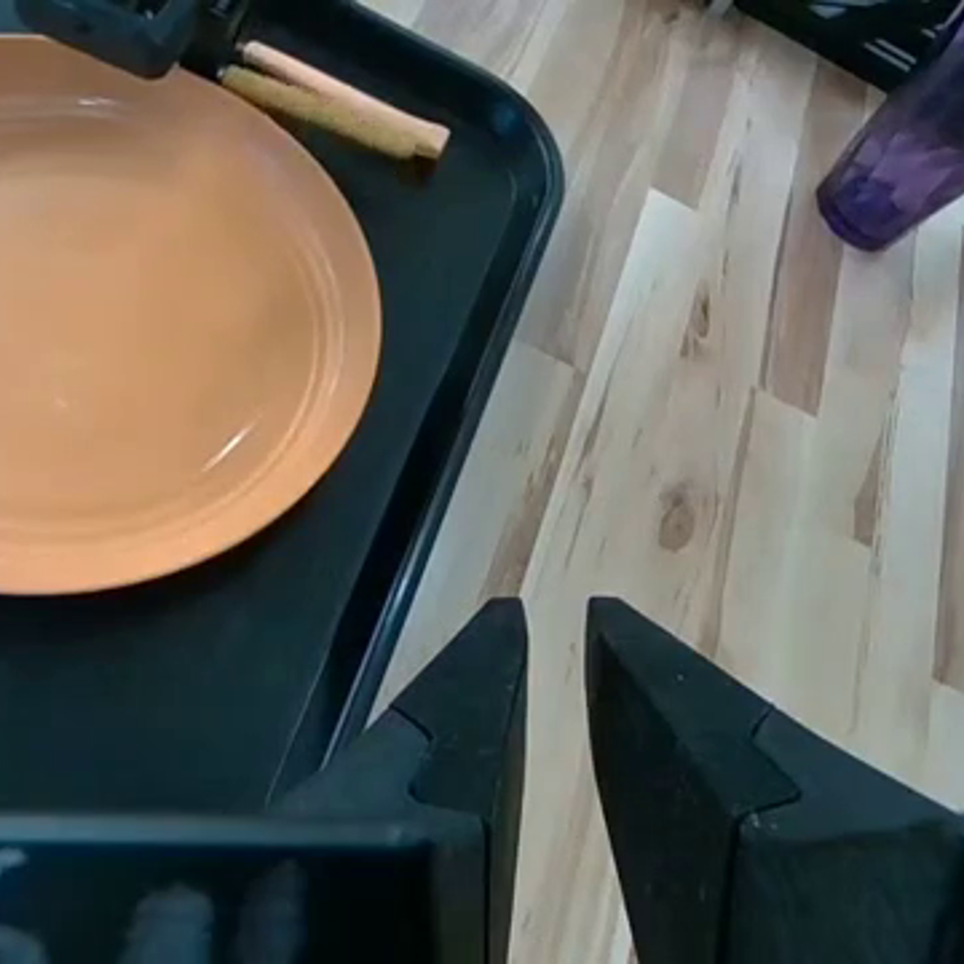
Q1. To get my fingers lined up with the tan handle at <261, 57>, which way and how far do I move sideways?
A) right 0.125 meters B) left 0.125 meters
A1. B) left 0.125 meters

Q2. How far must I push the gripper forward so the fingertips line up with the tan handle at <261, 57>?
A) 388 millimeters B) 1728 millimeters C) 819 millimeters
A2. A) 388 millimeters

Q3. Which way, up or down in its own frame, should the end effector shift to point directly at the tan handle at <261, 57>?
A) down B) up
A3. B) up

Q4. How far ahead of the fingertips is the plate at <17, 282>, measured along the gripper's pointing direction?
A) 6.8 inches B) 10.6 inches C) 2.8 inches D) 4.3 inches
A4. B) 10.6 inches

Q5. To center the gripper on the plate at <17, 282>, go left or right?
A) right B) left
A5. B) left

